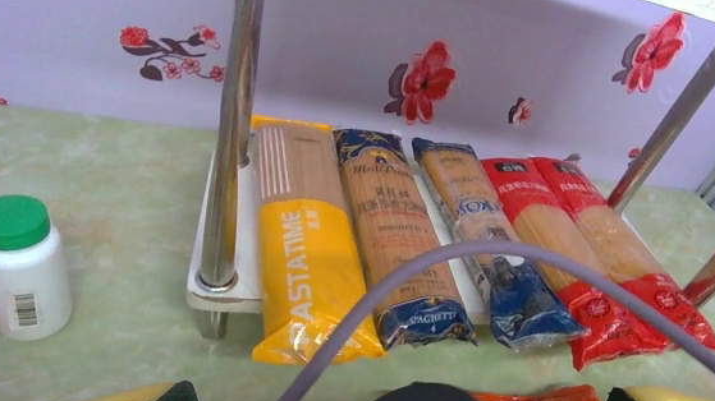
Query: From the camera's view, which way, right or left, would the yellow pack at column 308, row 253 need to slide to meet the gripper?
Result: Right
Query: Which of left or right would make the claim 'the yellow pack isn't on the gripper's ___' the truth, judging by the camera view?
Result: Right
